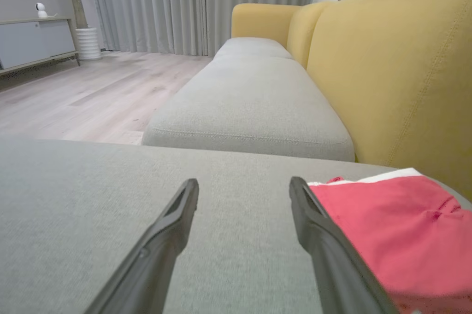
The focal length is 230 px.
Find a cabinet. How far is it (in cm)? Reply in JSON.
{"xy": [1, 47], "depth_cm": 167.6}
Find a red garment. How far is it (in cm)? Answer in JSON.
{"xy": [410, 240], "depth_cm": 18.5}
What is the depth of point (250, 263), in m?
0.217
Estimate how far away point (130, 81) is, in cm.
207.2
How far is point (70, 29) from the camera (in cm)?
233.6
